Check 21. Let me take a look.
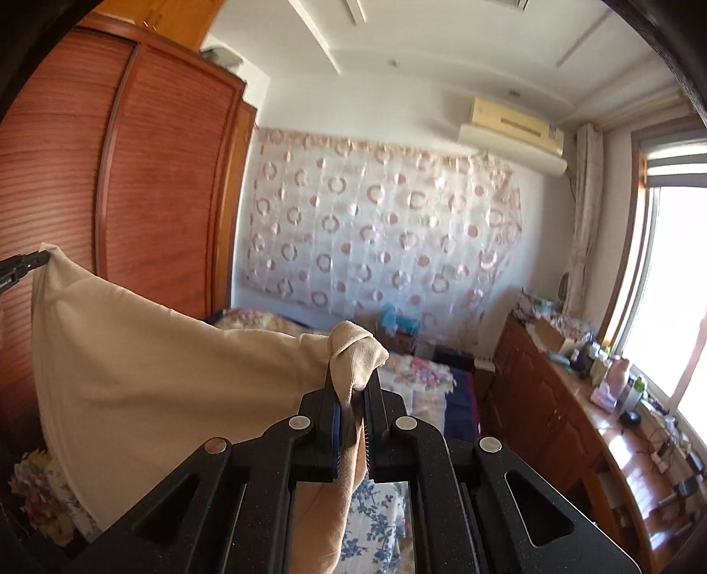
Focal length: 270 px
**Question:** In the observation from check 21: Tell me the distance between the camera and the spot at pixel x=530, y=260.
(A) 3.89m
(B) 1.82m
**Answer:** B

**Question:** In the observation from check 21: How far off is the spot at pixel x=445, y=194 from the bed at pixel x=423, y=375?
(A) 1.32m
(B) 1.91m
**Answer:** A

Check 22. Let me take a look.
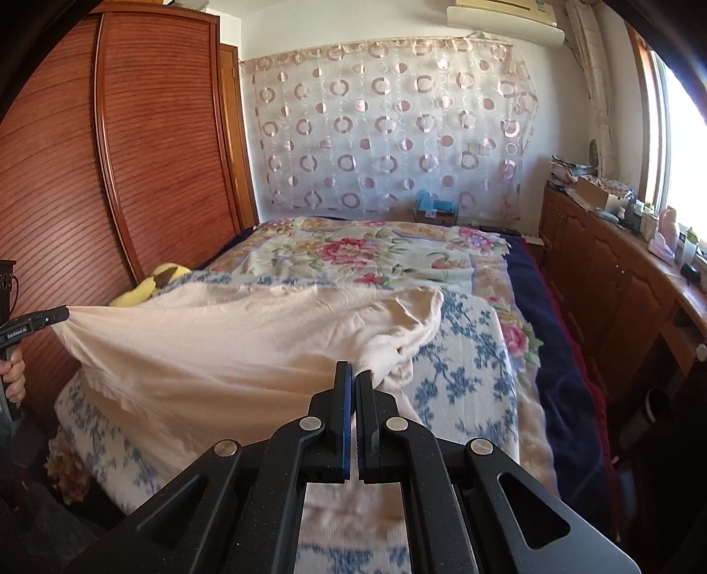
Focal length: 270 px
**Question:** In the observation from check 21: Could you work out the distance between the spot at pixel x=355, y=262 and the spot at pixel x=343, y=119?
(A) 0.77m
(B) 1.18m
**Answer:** B

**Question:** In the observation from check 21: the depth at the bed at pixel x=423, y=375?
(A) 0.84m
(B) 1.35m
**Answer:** B

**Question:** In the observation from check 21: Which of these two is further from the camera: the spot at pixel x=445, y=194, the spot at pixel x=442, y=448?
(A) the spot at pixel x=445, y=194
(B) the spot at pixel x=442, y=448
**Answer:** A

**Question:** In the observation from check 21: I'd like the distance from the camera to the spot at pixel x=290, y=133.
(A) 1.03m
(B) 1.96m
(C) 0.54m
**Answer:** B

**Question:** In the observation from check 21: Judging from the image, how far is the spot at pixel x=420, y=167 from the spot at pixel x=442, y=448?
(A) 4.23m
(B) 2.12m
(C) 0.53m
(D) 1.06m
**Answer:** B

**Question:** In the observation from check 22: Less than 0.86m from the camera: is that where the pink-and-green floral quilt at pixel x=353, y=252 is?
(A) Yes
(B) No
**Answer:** B

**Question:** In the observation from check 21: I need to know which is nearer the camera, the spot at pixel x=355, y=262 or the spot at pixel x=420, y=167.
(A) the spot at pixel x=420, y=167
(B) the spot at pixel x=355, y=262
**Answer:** A

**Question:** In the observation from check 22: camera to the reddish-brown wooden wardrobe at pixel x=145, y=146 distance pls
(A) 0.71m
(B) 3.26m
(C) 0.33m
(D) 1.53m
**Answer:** A

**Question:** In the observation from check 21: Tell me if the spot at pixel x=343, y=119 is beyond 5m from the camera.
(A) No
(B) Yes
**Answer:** A

